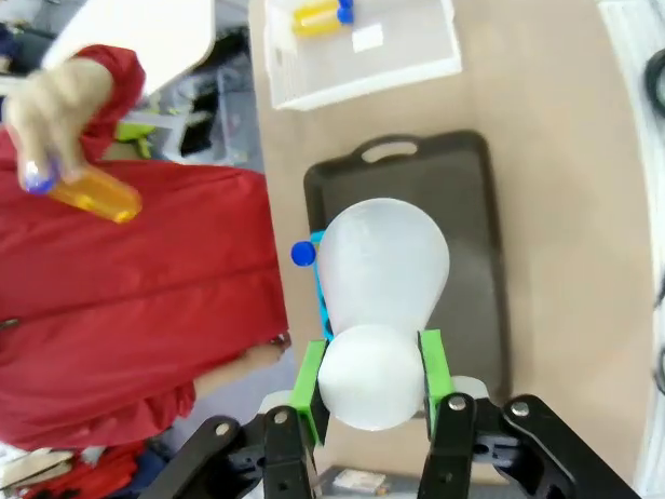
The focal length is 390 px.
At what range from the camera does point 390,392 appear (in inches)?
4.86

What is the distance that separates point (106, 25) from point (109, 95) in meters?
1.01

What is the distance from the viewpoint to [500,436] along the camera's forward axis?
92mm

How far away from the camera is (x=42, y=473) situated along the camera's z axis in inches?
66.64

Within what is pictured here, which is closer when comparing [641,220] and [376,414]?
[376,414]

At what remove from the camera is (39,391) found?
1.330ft

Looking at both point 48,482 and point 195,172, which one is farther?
point 48,482

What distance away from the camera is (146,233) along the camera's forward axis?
1.823 ft

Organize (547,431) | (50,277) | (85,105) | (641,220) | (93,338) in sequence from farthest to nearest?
(93,338) > (50,277) > (641,220) > (85,105) > (547,431)

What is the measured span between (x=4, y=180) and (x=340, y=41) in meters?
0.56

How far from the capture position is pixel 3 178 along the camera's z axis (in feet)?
1.30

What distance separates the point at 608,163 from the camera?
1.365 feet

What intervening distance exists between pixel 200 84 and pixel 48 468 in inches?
98.94

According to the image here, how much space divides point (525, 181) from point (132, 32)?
1.06 m

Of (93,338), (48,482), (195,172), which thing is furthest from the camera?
(48,482)

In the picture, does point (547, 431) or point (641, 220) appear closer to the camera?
point (547, 431)

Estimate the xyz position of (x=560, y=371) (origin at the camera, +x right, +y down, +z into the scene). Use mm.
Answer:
(323, 172, 472)

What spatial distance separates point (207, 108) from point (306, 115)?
1389mm

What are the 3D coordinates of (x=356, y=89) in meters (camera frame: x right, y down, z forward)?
(0.034, -0.231, 0.533)

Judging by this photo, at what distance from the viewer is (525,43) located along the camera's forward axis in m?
0.45

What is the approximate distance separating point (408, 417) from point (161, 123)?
75.24 inches

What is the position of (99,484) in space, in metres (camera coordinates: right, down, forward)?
(-1.517, 1.514, 1.892)

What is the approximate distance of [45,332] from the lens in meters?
0.42
